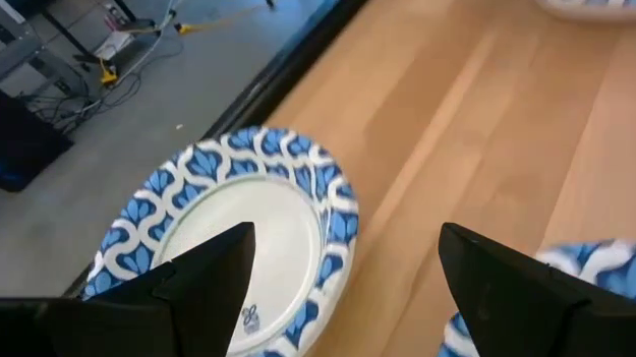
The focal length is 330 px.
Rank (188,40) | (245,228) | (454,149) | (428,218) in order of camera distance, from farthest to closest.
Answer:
(188,40) > (454,149) > (428,218) > (245,228)

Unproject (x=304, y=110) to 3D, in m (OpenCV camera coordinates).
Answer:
(-0.013, -0.064, 0.312)

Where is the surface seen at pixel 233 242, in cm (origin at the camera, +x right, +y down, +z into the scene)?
(-2.2, 1.7, 8.6)

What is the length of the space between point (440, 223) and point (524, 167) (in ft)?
0.22

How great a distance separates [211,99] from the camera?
1950 millimetres

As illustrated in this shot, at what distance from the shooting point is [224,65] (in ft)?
7.01

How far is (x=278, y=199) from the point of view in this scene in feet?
0.83

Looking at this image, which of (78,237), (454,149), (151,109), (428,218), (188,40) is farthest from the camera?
(188,40)

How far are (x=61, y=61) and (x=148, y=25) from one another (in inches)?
27.68

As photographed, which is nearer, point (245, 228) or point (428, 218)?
point (245, 228)

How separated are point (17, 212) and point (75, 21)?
242.0 centimetres

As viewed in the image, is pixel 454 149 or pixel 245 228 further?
pixel 454 149

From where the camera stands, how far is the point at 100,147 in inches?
80.60

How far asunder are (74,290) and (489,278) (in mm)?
301

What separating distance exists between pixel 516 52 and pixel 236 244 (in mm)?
287

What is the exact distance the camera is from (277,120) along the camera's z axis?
31.6 centimetres

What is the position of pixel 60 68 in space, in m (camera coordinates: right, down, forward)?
(-1.910, -0.815, 2.430)

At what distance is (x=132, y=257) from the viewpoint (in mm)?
237

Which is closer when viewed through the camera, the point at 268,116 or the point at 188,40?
the point at 268,116

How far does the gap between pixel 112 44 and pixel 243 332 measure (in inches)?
125.49

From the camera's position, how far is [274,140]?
0.786 ft

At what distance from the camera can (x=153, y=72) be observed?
241.6 centimetres

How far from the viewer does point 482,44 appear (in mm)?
287
